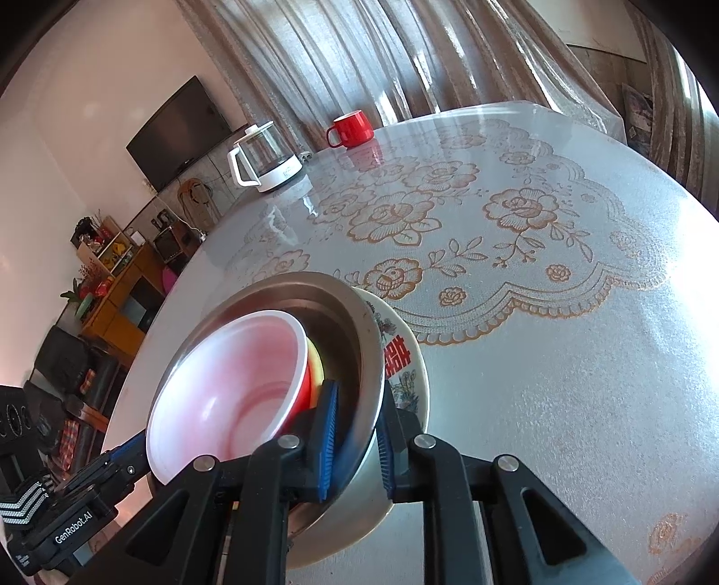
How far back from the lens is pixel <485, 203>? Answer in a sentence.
Along the camera's viewing axis, pixel <485, 203> is 10.4 in out.
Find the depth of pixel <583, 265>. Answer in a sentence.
Pixel <583, 265> lies at roughly 6.5 in from the camera.
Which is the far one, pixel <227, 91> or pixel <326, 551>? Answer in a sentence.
In this photo, of pixel <227, 91> and pixel <326, 551>, the more distant one is pixel <227, 91>.
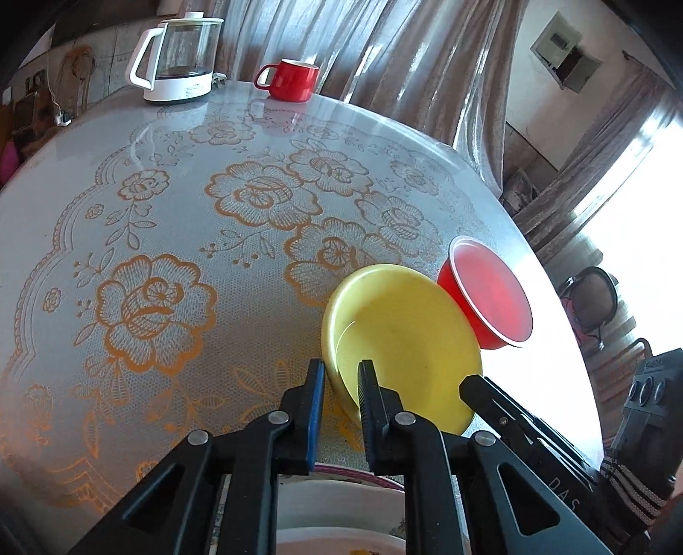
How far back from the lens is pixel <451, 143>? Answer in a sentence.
Along the camera's viewing axis, pixel <451, 143> is 50.6 in out.
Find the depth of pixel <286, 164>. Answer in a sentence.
Pixel <286, 164> lies at roughly 10.7 in from the camera.
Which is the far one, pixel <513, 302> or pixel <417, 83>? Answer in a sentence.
In this photo, of pixel <513, 302> and pixel <417, 83>, the more distant one is pixel <417, 83>.
